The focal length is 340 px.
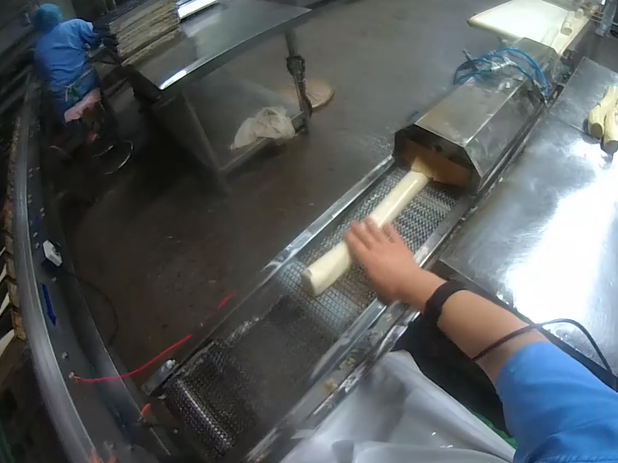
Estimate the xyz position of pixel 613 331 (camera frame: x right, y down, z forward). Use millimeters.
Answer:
(543, 204, 412)

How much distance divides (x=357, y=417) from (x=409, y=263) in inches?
13.66

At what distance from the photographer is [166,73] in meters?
1.252

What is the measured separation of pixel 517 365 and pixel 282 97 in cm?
202.9

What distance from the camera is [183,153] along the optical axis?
189.8cm

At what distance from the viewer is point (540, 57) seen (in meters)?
0.744

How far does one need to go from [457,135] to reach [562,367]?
0.485 metres

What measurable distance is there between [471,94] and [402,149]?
0.216 meters

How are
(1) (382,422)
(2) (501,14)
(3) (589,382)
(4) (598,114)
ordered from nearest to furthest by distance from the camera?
1. (3) (589,382)
2. (1) (382,422)
3. (4) (598,114)
4. (2) (501,14)

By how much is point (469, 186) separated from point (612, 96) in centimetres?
72.7

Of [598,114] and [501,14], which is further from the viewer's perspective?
[501,14]

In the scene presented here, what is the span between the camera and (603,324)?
0.433m

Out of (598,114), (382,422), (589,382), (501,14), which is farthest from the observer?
(501,14)

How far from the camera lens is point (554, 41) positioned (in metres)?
0.935

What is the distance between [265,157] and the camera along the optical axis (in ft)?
5.927

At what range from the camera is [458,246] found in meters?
0.591

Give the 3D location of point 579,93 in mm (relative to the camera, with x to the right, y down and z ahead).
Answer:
(866, -449, 774)

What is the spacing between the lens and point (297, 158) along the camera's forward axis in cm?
186.2

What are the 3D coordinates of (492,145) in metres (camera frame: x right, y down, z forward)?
(0.366, -0.173, 0.596)

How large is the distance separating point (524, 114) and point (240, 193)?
1.459 metres

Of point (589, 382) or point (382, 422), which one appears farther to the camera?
point (382, 422)

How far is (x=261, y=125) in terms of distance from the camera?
1802 millimetres
